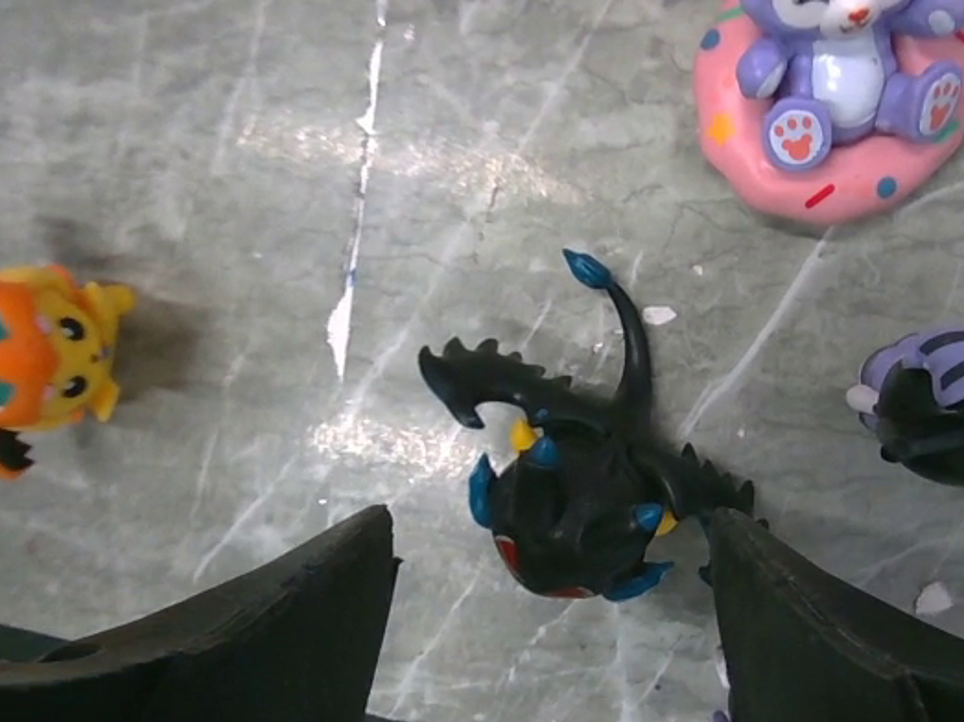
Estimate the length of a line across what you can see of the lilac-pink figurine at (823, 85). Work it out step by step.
Real size ≈ 4.6 cm
Edges: (740, 85), (963, 85)
Apparent size = 963 − 740 = 223 px
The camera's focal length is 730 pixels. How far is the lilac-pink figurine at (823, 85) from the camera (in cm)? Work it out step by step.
Depth = focal length × real size ÷ apparent size = 730 × 4.6 ÷ 223 = 15.1 cm
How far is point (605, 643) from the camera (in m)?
0.21
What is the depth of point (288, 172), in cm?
19.6
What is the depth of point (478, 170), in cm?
18.9
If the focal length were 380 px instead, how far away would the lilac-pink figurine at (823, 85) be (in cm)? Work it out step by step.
Depth = focal length × real size ÷ apparent size = 380 × 4.6 ÷ 223 = 7.8 cm
